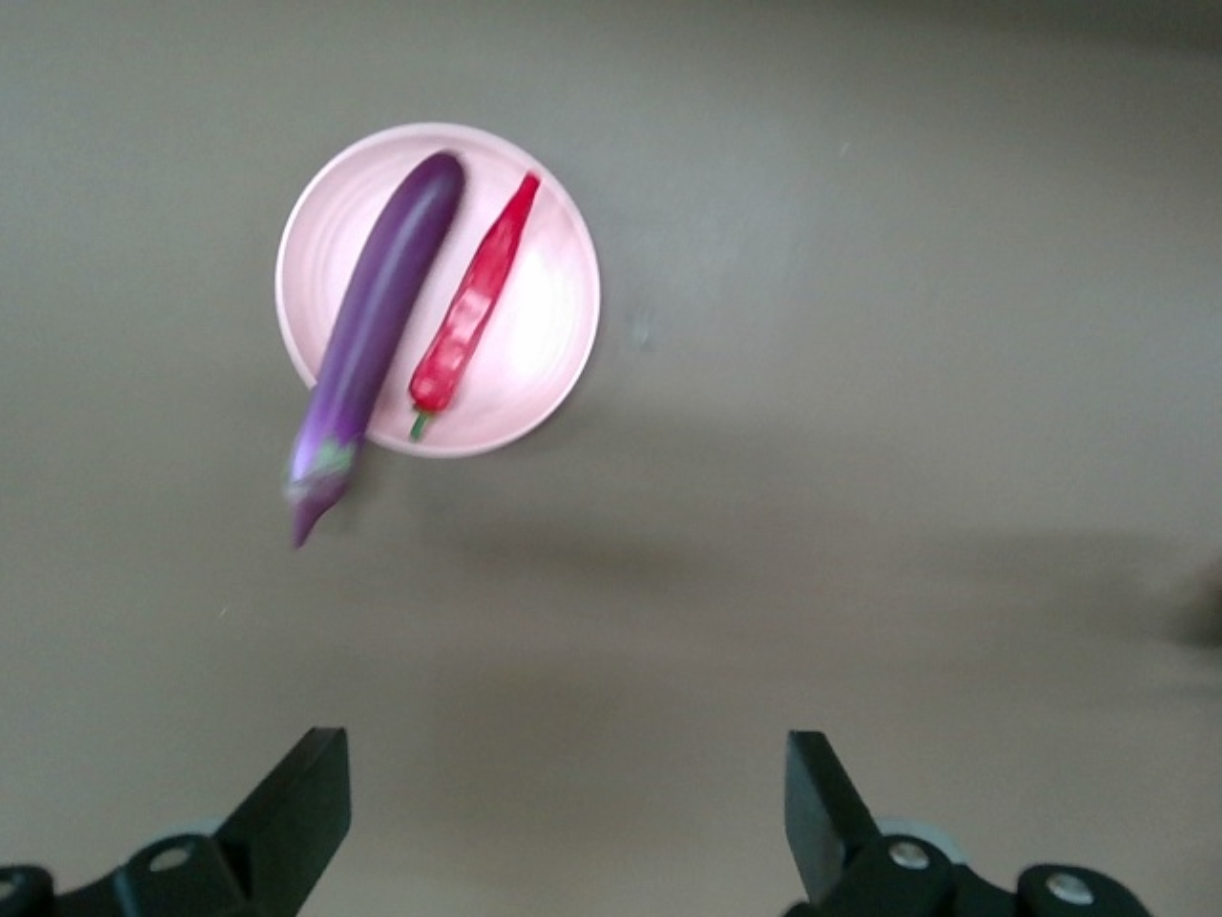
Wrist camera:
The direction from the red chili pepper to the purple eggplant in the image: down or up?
up

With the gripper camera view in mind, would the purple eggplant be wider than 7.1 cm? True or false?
False.

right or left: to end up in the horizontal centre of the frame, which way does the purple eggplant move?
right

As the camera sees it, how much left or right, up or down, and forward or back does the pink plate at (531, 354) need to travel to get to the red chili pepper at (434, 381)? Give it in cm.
6 left, 2 down and 2 back

